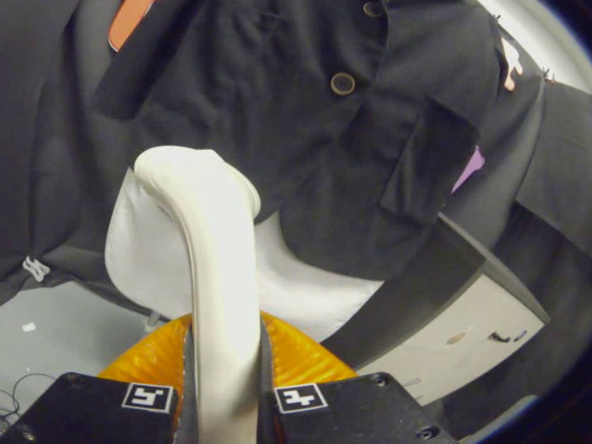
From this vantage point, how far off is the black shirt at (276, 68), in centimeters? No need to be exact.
22 centimeters
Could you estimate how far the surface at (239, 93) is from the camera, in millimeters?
219 millimeters
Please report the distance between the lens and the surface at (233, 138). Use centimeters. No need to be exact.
23 centimeters
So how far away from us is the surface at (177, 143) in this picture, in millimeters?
226 millimeters
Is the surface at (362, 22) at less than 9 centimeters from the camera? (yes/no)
no
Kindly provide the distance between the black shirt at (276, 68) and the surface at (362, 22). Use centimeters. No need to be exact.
12 centimeters
